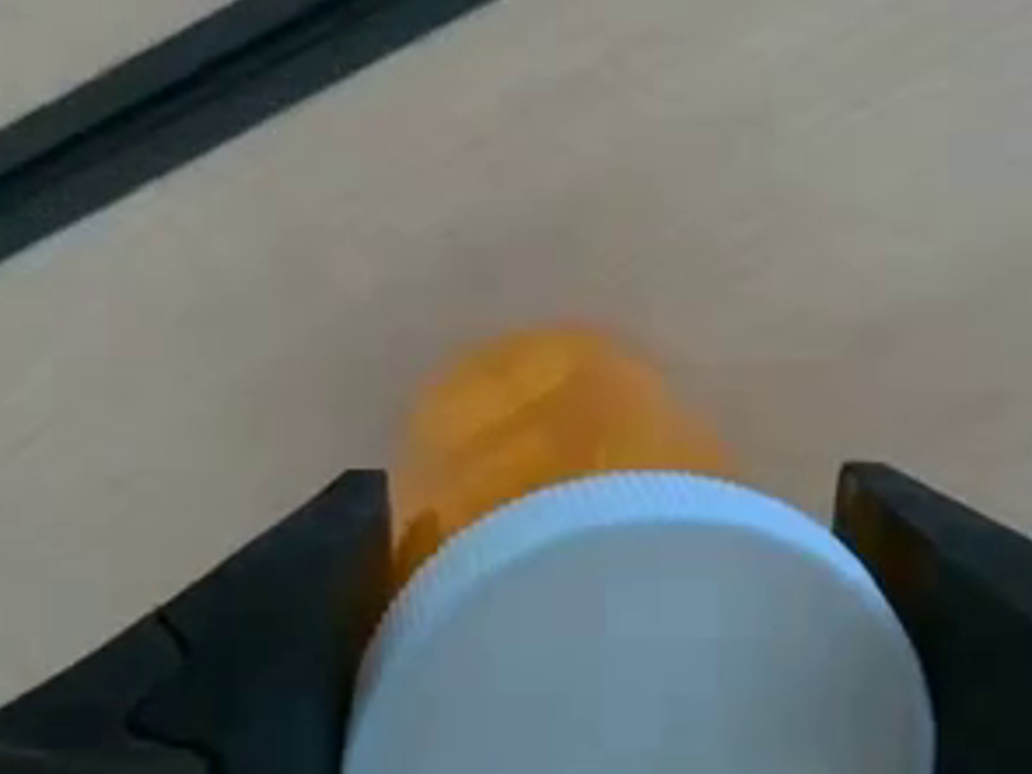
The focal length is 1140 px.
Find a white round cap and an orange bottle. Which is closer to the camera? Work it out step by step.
White round cap: at (645, 740), depth ≈ 8.0 cm
Orange bottle: at (550, 408), depth ≈ 12.9 cm
Depths: 8.0 < 12.9
Closer: white round cap
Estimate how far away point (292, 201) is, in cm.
15.0
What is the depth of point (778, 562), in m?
0.078
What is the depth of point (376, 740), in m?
0.079
